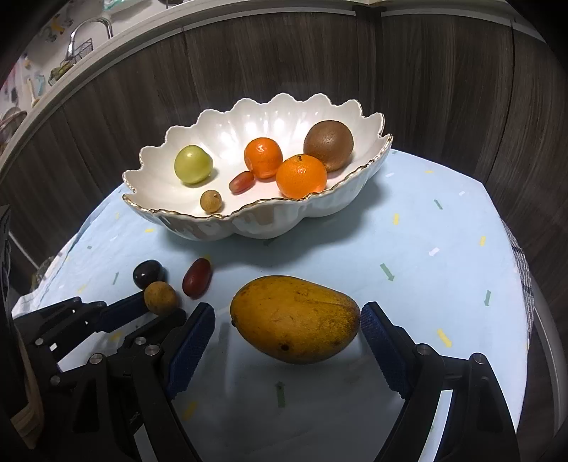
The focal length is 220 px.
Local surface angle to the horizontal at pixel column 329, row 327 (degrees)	26
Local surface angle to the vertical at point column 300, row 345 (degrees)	52
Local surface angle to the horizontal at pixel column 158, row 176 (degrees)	59
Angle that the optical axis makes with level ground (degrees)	45
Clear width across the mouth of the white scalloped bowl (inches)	10.7
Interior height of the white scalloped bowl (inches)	2.4
